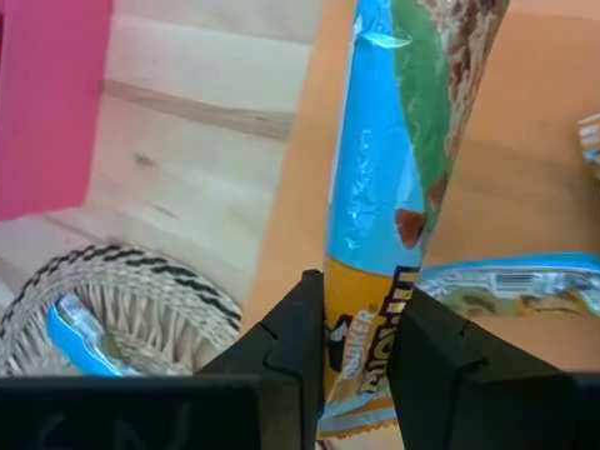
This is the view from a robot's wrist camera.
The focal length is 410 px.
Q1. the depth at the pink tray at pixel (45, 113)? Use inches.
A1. It's roughly 10.6 in from the lens.

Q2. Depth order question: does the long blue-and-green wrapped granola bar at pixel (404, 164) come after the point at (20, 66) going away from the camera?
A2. no

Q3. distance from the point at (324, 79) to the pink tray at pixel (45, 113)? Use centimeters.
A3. The distance is about 18.6 cm.

